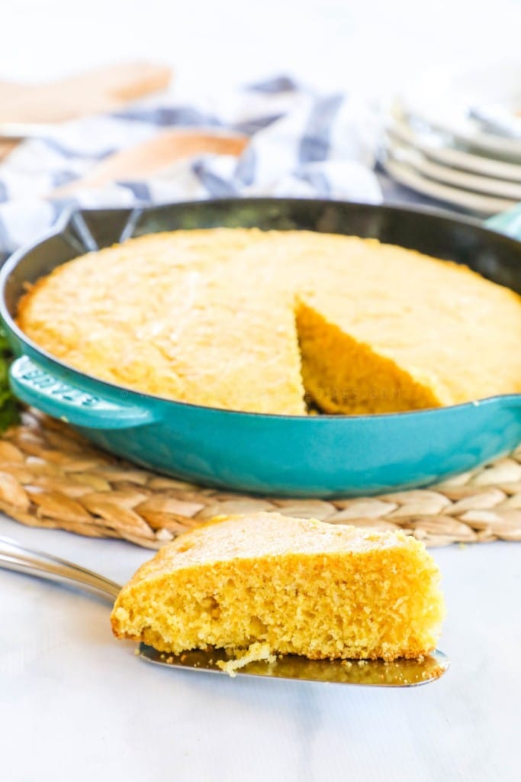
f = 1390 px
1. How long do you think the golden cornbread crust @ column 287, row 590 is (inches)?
4.7 inches
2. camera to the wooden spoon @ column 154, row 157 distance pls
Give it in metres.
0.963 metres
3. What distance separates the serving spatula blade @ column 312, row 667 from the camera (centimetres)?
52.3 centimetres
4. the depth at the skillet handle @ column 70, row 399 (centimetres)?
58.4 centimetres
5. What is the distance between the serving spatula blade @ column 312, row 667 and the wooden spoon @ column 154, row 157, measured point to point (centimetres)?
52.2 centimetres
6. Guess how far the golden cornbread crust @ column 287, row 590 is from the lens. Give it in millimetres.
521 millimetres
